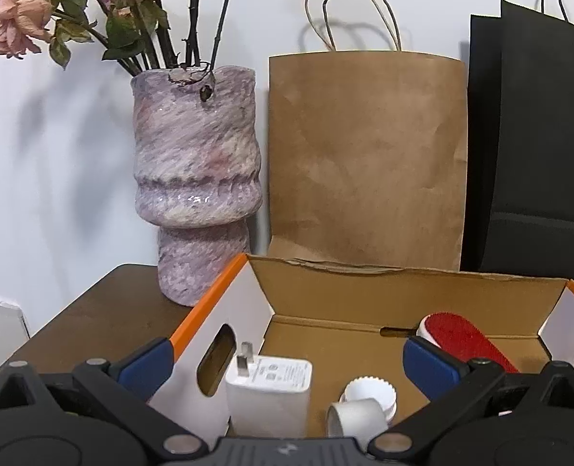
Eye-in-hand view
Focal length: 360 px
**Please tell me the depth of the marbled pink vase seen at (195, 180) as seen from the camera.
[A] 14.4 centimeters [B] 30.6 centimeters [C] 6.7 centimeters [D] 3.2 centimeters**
B

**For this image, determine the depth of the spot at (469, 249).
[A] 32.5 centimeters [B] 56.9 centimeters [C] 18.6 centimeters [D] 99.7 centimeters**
A

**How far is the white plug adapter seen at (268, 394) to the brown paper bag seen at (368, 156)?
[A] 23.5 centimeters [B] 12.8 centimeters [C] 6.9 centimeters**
A

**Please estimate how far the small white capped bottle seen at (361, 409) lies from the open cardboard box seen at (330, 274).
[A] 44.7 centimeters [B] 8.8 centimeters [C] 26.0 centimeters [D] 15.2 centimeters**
D

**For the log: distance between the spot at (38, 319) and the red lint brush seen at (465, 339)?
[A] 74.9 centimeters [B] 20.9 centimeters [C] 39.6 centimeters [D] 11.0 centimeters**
A

